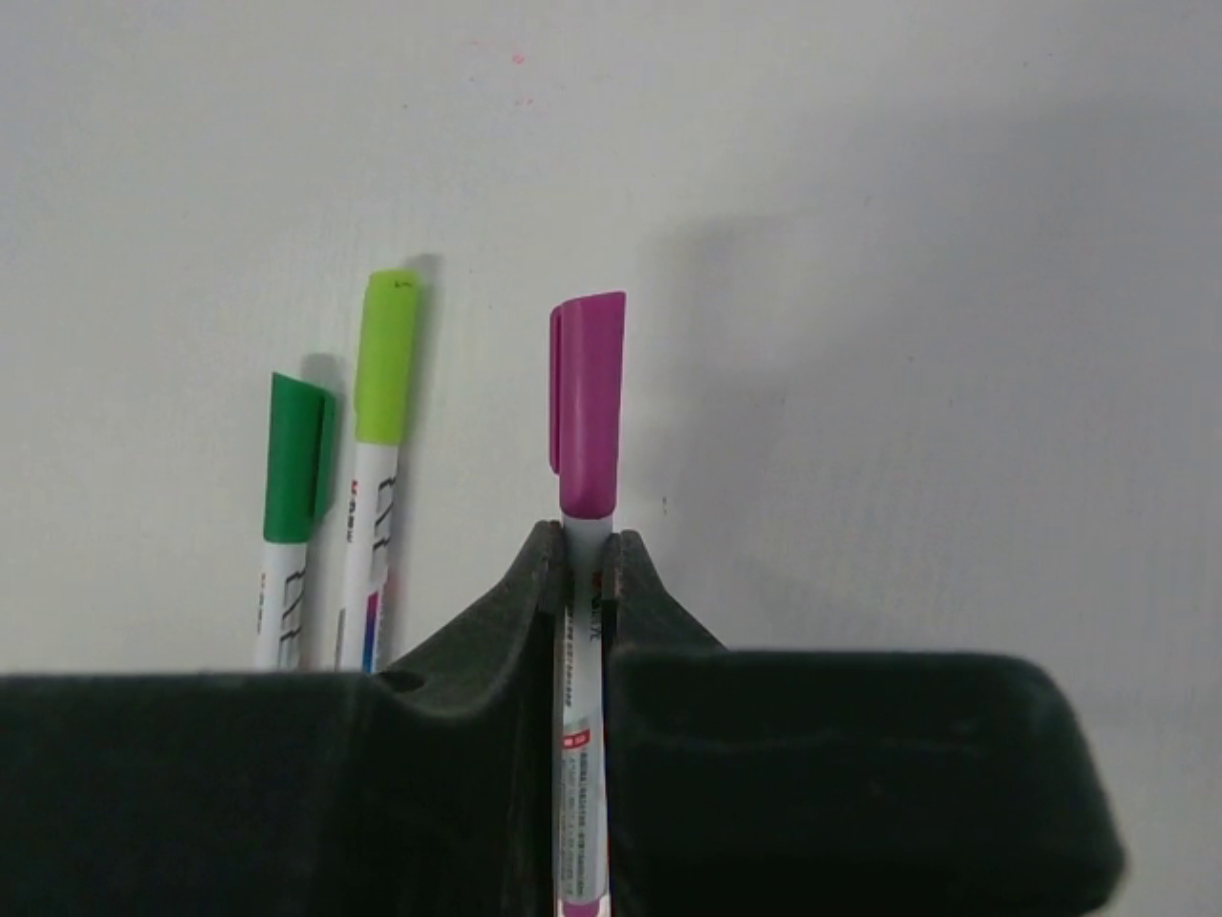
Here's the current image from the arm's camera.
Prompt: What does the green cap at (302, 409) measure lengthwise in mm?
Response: 40 millimeters.

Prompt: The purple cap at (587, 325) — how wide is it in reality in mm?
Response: 13 millimeters.

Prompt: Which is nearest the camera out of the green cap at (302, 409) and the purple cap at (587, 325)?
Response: The purple cap.

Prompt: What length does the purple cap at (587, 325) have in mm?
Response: 39 millimeters.

